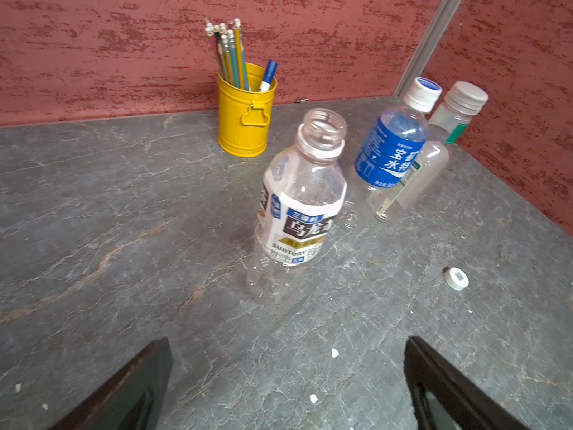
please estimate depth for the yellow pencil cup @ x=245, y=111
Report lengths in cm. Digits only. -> 37.6
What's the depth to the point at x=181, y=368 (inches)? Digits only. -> 9.3
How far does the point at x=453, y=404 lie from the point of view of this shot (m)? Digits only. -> 0.066
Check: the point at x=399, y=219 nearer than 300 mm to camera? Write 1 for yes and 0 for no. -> 0
